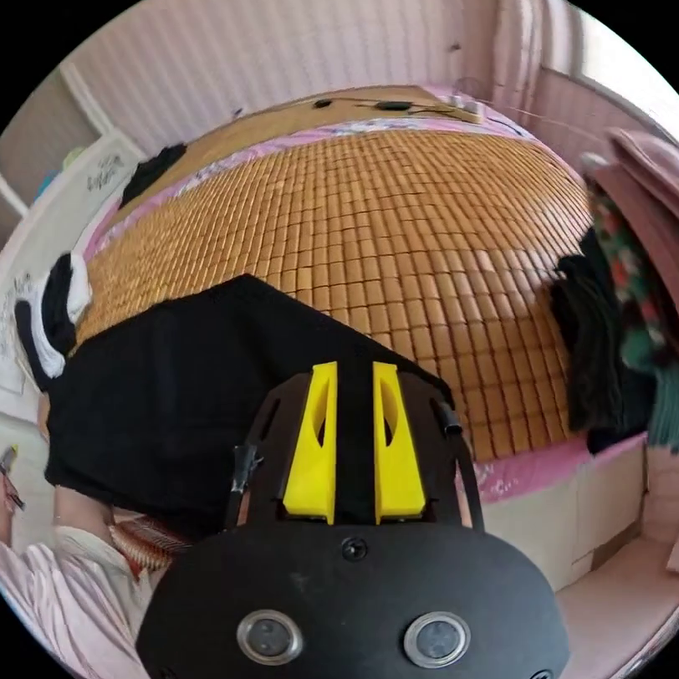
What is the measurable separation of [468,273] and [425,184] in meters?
0.191

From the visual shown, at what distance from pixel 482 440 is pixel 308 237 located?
1.015 feet

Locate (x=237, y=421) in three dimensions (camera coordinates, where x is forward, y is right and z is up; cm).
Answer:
(21.2, -10.2, -7.9)

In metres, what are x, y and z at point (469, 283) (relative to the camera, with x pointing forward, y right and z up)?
(0.228, 0.139, 0.063)

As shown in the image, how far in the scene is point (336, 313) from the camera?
0.243 meters

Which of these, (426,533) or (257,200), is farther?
(257,200)

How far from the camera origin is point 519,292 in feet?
0.694

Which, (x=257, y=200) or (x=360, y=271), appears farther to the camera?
(x=257, y=200)

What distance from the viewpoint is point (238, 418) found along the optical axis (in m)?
0.213

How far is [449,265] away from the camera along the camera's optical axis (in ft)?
0.791

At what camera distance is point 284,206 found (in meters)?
0.350

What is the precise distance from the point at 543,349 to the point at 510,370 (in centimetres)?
5.0

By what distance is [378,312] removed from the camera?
23.4 centimetres

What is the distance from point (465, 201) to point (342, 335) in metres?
0.276

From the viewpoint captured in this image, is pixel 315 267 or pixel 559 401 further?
pixel 315 267

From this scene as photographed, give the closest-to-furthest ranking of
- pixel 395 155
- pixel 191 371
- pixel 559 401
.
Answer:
1. pixel 559 401
2. pixel 191 371
3. pixel 395 155

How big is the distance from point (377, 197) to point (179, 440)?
0.410 metres

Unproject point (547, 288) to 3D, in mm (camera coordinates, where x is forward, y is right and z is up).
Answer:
(205, 239, 66)

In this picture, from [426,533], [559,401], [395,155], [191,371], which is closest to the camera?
[426,533]

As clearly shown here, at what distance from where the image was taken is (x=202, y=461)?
200mm

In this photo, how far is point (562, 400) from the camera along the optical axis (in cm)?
15.7

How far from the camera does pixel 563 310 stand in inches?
6.98

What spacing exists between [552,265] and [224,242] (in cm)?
48.1
